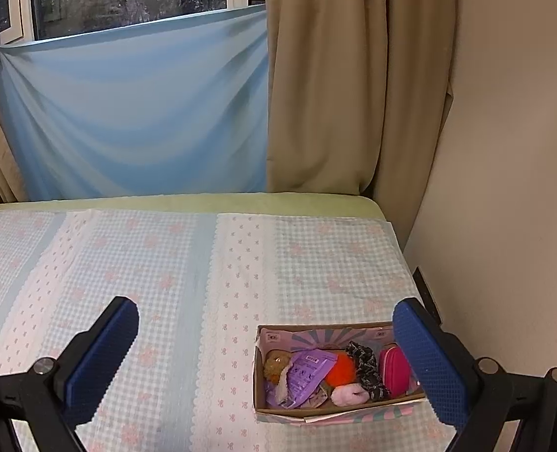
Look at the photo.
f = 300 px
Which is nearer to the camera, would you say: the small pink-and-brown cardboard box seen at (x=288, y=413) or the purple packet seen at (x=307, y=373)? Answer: small pink-and-brown cardboard box
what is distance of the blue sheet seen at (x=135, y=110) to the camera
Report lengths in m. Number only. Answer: 0.908
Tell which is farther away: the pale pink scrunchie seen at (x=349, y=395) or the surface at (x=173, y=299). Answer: surface at (x=173, y=299)
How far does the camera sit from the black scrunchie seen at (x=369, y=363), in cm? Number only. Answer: 48.3
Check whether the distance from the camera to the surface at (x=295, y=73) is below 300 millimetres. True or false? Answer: false
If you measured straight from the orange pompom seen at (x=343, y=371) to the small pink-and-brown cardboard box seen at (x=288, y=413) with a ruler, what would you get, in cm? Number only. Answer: 12.9
